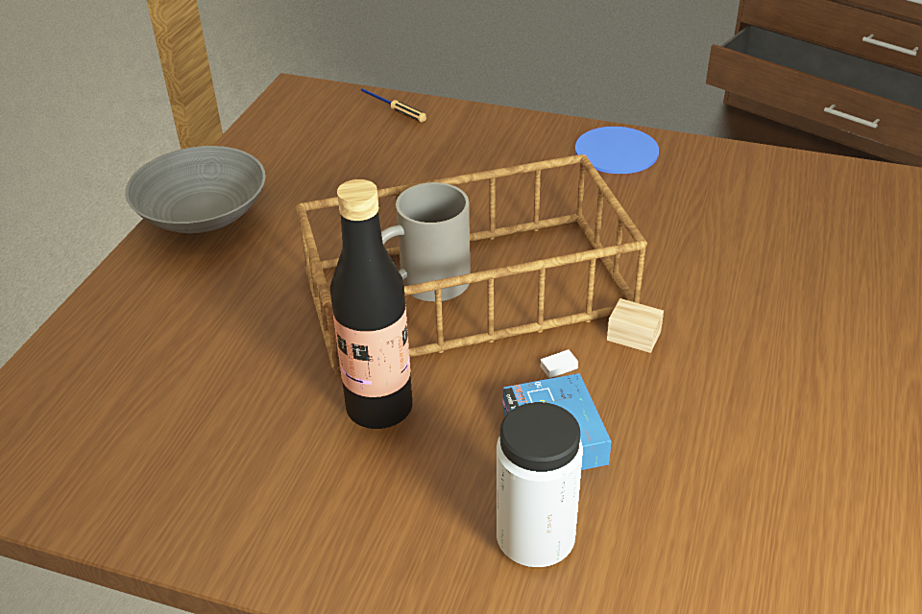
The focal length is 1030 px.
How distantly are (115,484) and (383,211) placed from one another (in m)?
0.436

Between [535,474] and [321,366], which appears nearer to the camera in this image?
[535,474]

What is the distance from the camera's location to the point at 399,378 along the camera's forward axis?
2.880 feet

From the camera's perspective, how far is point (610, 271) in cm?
105.3

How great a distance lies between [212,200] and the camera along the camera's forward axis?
1.169m

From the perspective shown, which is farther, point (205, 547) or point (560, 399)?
point (560, 399)

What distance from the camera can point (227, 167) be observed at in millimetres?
1187

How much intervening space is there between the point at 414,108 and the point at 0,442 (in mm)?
640

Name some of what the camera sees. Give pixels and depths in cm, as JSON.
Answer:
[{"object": "bottle", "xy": [370, 315], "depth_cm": 81.9}, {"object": "coaster", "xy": [618, 150], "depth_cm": 123.2}]

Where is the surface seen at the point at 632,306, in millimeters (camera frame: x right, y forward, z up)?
(162, 980, 0)

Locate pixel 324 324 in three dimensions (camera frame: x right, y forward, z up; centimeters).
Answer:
(-13.0, 98.5, -1.7)

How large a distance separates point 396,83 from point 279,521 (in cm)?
259.6

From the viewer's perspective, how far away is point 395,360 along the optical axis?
86.1 centimetres

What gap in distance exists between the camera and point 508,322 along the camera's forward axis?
3.306 ft

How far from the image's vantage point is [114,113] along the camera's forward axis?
3168 millimetres

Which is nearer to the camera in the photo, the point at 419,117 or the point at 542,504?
the point at 542,504

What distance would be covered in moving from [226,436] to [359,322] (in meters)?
0.177

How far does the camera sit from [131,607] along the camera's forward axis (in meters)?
1.843
